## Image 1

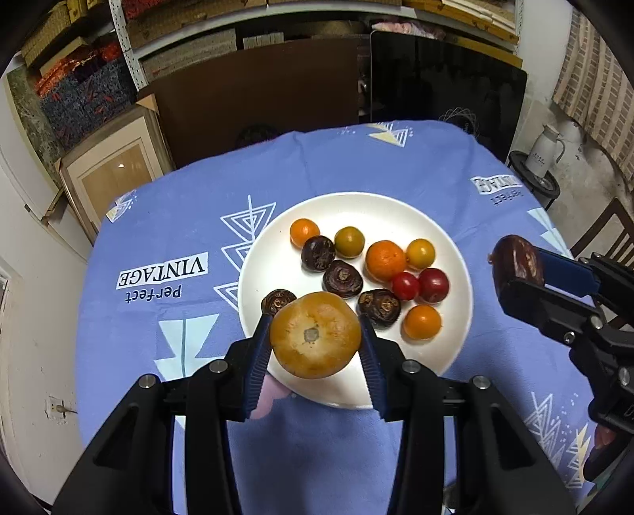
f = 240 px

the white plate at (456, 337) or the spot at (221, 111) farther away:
the spot at (221, 111)
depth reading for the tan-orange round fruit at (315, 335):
10 centimetres
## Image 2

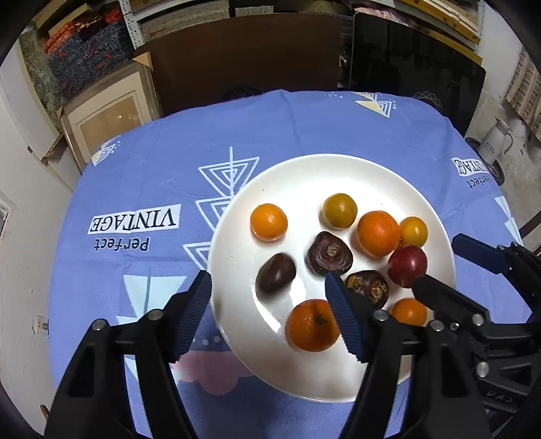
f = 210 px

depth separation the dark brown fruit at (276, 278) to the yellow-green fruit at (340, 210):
3 centimetres
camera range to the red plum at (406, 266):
14 centimetres
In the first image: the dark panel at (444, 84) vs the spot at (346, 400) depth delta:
56 centimetres
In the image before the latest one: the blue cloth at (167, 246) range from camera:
33 centimetres
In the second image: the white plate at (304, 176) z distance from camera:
23 centimetres
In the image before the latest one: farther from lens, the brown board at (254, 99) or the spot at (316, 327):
the brown board at (254, 99)
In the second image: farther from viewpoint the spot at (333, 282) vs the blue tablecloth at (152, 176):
the blue tablecloth at (152, 176)
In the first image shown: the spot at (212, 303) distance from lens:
28 centimetres
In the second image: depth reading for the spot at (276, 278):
16 centimetres
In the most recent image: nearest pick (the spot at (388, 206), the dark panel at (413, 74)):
the spot at (388, 206)
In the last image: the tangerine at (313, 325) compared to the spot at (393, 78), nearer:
the tangerine at (313, 325)
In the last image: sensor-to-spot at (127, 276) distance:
20 centimetres
